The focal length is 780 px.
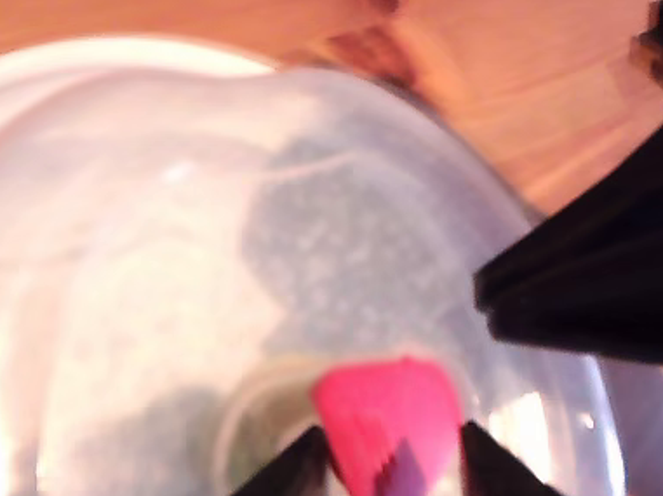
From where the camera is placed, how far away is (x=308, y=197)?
223 mm

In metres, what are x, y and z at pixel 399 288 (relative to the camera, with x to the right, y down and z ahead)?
(0.020, 0.012, 0.235)

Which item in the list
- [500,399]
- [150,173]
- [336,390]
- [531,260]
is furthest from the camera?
[500,399]

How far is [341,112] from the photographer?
0.771 feet

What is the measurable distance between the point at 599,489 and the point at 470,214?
10.4 centimetres

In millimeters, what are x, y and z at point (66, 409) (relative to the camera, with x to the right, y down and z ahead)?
(-56, 34, 168)

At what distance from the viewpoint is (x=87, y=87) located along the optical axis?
186 mm

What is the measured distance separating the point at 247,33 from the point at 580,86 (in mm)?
179

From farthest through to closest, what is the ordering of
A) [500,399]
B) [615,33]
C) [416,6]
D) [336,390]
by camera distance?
[615,33] > [416,6] > [500,399] > [336,390]

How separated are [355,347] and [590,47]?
0.227 m

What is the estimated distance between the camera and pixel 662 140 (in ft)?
0.574

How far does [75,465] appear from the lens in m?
0.166

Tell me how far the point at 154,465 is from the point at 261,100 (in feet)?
0.328

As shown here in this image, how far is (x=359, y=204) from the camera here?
0.233 metres

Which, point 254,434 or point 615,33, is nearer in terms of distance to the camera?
point 254,434

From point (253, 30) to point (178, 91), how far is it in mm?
54

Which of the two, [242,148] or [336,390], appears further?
[242,148]

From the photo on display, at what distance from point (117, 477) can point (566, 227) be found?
0.110m

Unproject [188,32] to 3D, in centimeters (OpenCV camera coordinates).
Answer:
(-4.0, -6.1, 23.0)

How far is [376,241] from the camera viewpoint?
234mm

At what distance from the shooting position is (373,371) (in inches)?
5.94

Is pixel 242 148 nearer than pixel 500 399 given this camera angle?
Yes

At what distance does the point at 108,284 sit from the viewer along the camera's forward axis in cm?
18.2
